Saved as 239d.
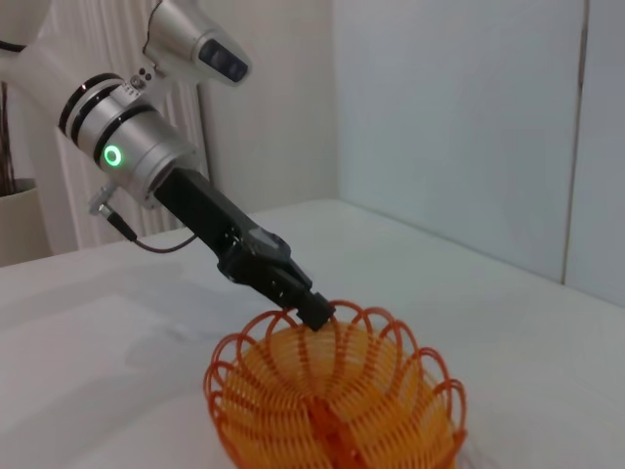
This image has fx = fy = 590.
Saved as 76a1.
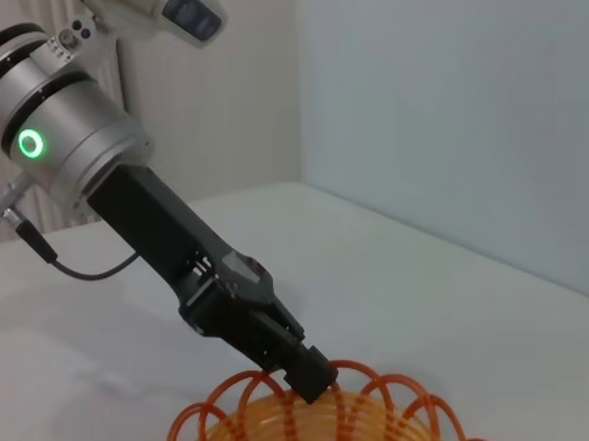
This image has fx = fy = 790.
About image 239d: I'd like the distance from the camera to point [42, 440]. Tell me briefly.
Somewhere near 40.2cm.

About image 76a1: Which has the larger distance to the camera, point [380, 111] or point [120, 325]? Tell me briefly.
Looks like point [380, 111].

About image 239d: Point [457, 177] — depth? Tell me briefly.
Looks like 66.2cm.

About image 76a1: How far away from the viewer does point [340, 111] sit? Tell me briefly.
80.9cm.

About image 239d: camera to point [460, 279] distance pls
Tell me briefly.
The depth is 59.6cm.

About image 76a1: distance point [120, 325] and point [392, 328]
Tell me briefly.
My estimate is 19.7cm.

